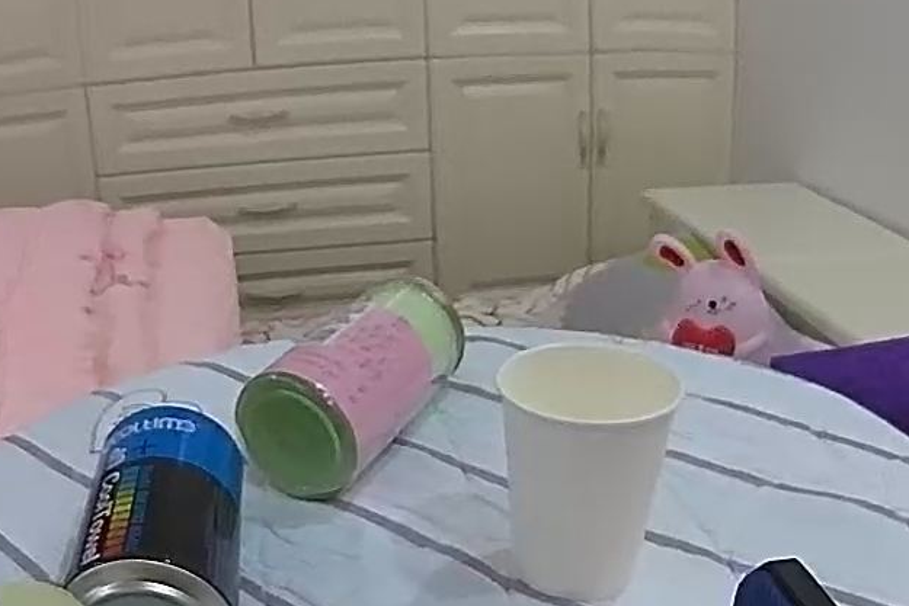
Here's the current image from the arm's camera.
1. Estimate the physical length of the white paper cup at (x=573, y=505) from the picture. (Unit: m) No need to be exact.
Approx. 0.10 meters.
